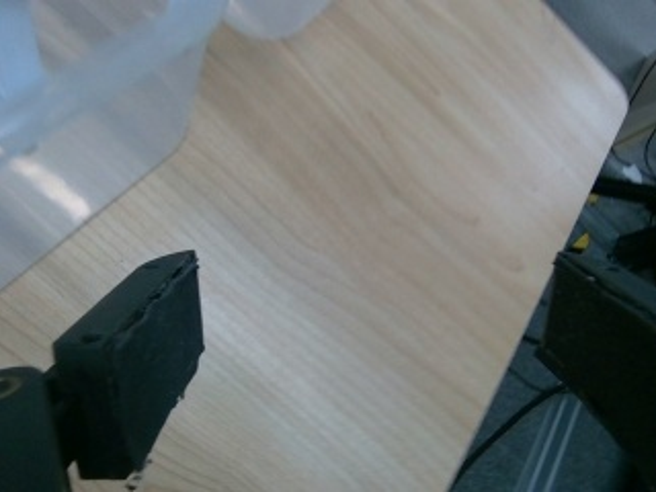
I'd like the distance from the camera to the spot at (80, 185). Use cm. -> It's 18.2 centimetres away.
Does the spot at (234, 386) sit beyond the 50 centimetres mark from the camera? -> no
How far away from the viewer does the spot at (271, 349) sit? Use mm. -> Its depth is about 213 millimetres.
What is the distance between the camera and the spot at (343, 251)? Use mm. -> About 244 millimetres from the camera.
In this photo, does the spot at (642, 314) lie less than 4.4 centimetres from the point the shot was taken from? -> no
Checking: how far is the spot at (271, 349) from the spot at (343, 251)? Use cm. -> The distance is about 6.6 centimetres.
